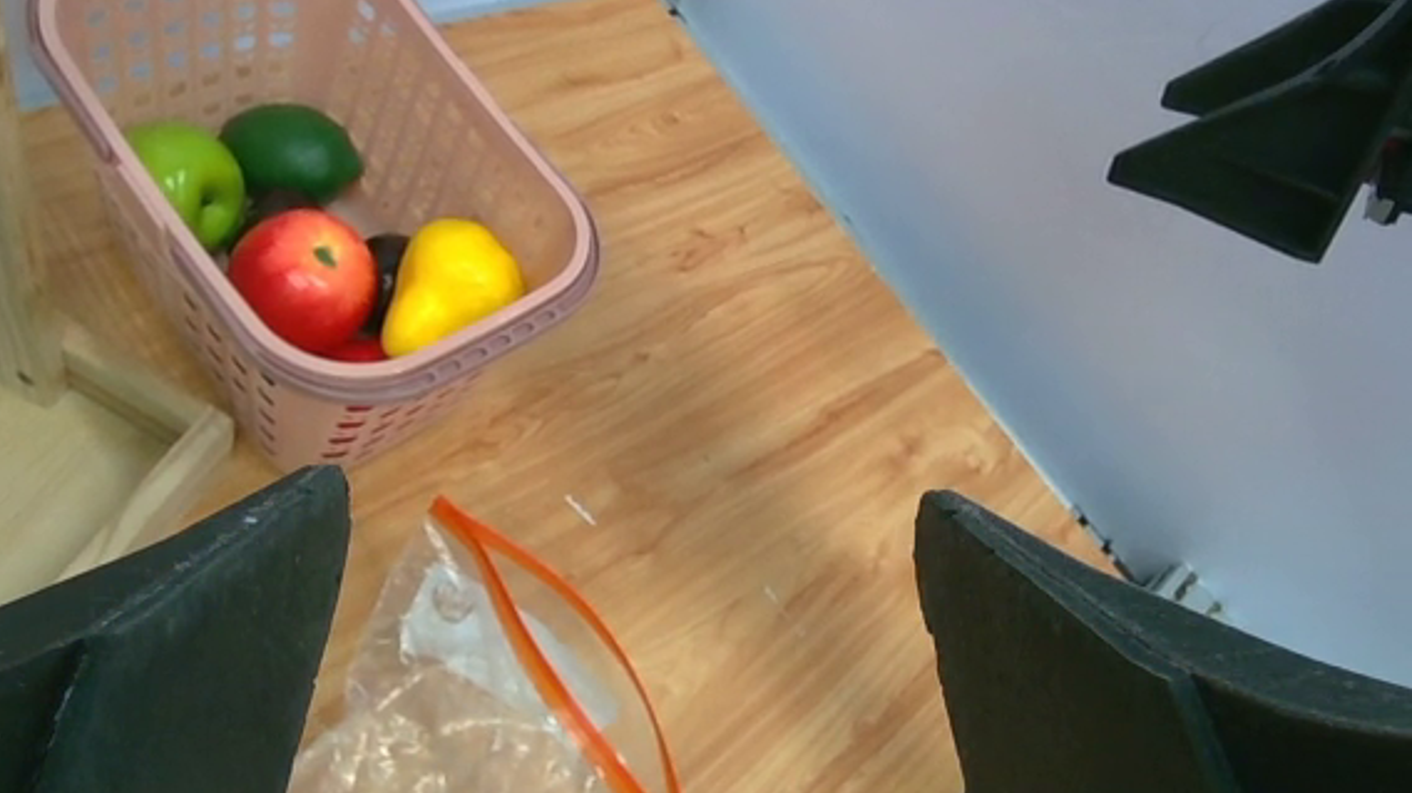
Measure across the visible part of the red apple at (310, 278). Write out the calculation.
True size ≈ 7.7 cm
Opposite edges: (247, 235), (367, 318)
Size in the image = √((367 − 247)² + (318 − 235)²) = 146 px
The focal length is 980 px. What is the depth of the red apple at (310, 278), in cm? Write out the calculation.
Distance from the camera = focal length × true size / size in the image = 980 × 7.7 / 146 = 51.7 cm
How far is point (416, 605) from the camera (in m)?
0.524
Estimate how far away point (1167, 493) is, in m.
0.814
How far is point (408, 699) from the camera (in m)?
0.541
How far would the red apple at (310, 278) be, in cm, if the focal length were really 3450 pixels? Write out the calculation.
Distance from the camera = focal length × true size / size in the image = 3450 × 7.7 / 146 = 182.0 cm
